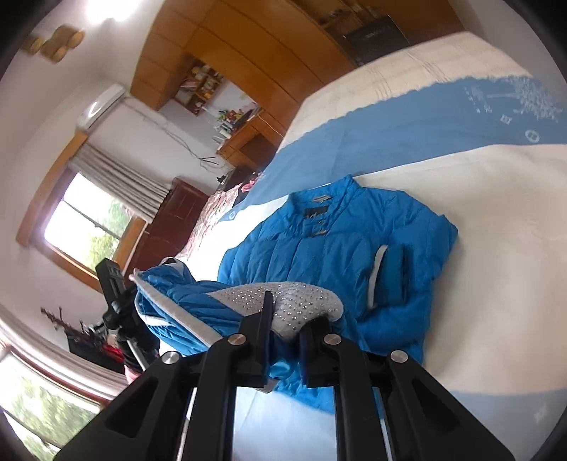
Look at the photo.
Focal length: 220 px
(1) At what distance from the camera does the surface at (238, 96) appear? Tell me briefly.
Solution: The camera is 2.61 m from the surface at (238, 96).
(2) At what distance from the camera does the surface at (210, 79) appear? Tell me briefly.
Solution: The camera is 2.20 m from the surface at (210, 79).
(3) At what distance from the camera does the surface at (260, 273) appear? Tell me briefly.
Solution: The camera is 0.43 m from the surface at (260, 273).
